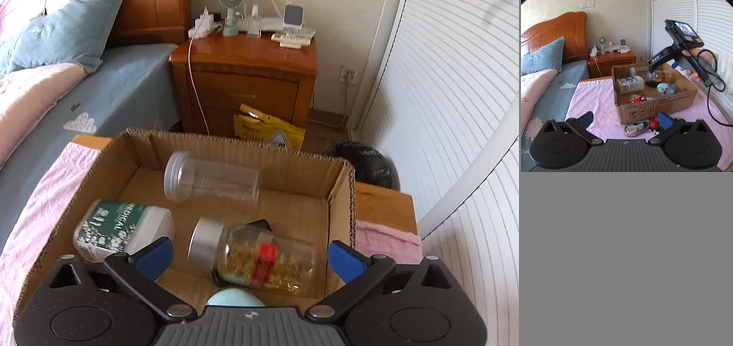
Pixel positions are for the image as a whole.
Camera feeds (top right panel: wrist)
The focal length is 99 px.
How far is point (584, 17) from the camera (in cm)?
81.2
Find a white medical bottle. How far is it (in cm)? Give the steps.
Location: (630, 85)
Edges: (619, 86), (643, 82)
Span in the image = √((643 − 619)² + (86 − 82)²) = 24 px
True span ≈ 8.4 cm
Depth = focal length × true span / span in the image = 99 × 8.4 / 24 = 34.6 cm
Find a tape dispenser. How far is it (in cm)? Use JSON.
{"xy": [636, 127], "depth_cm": 23.9}
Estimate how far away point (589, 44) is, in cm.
109.2
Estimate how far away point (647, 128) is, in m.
0.242
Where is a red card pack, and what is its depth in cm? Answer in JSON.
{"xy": [637, 100], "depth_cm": 24.1}
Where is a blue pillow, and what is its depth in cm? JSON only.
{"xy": [543, 58], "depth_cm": 68.1}
